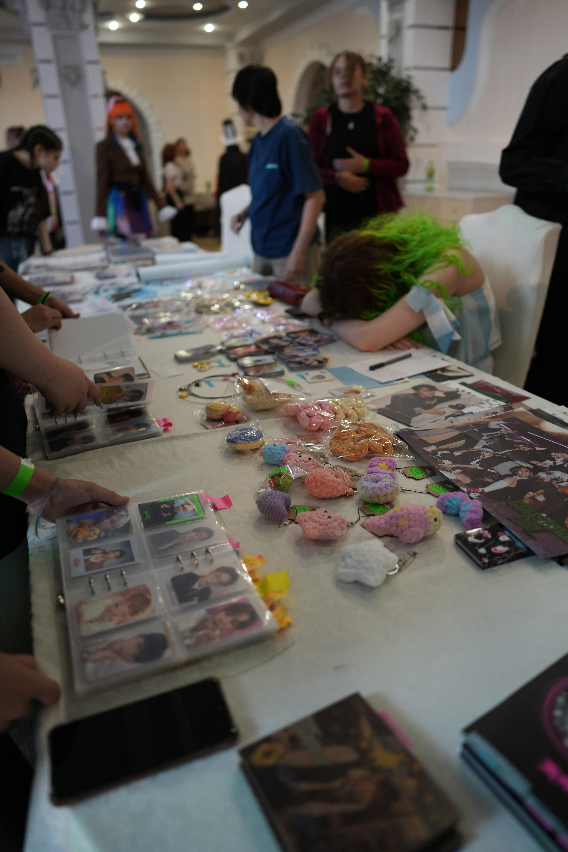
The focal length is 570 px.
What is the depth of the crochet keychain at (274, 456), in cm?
100.3
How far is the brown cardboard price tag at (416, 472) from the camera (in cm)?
92.5
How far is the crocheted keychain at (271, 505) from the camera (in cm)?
85.3
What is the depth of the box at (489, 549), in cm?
78.1
